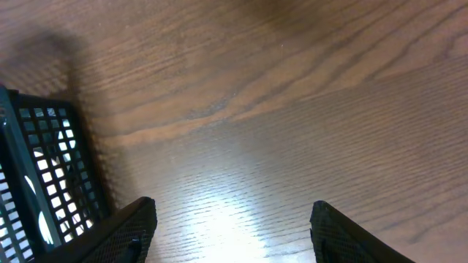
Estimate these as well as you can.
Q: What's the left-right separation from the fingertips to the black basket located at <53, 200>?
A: left 6.5 inches
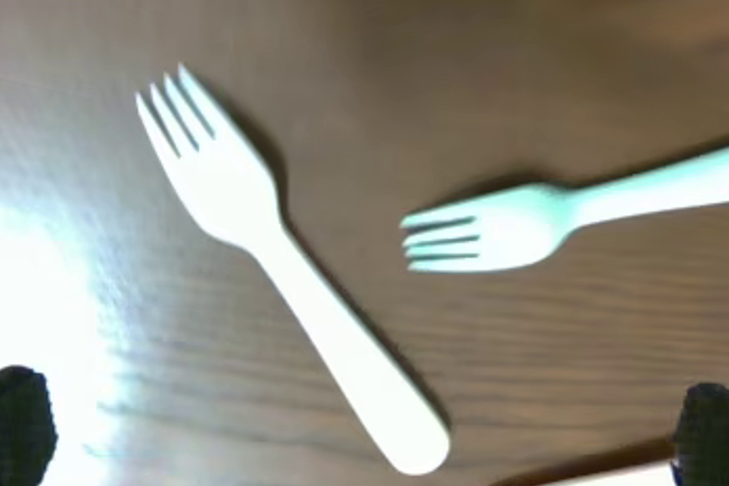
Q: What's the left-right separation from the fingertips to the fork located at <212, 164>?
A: left 1.8 inches
